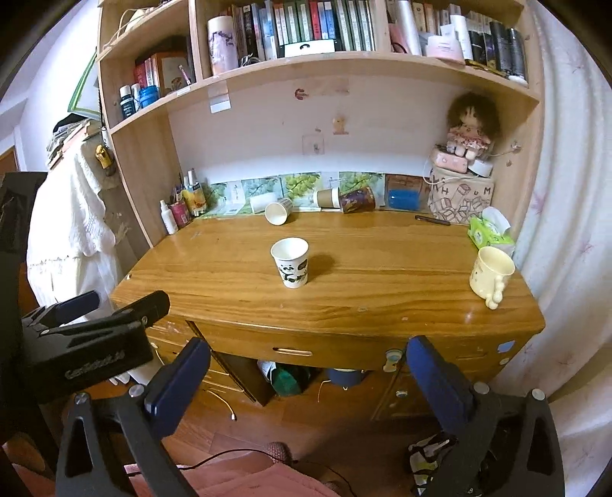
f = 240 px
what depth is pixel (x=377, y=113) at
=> Around 60.0 cm
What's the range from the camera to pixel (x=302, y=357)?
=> Around 50.3 cm
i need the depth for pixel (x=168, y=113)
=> Around 66.2 cm
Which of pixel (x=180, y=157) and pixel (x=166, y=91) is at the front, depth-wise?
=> Pixel (x=166, y=91)
